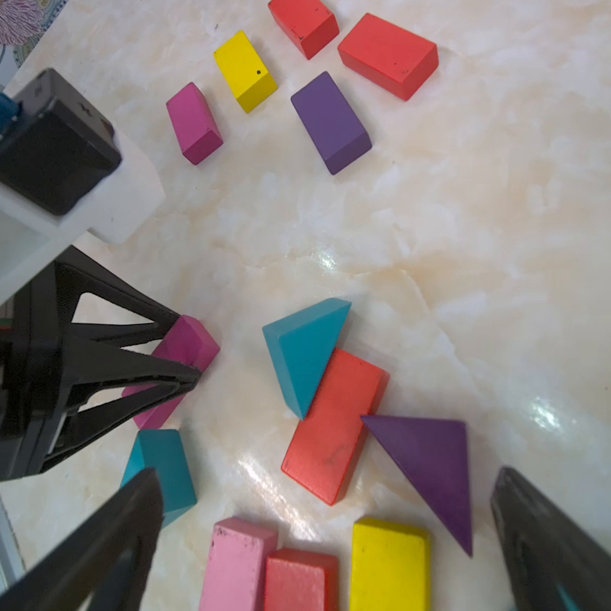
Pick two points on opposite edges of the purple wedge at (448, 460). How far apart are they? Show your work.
True size ≈ 2.4 cm
Opposite edges: (414, 488), (467, 446)
Size in pixels = sqrt((467 - 414)^2 + (488 - 446)^2) = 68 px
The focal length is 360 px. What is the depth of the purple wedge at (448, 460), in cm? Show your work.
Distance = focal length * true size / size in pixels = 360 * 2.4 / 68 = 12.7 cm
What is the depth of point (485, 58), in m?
0.212
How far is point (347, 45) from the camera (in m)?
0.236
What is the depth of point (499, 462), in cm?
15.2
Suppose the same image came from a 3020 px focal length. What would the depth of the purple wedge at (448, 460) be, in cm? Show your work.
Distance = focal length * true size / size in pixels = 3020 * 2.4 / 68 = 106.6 cm
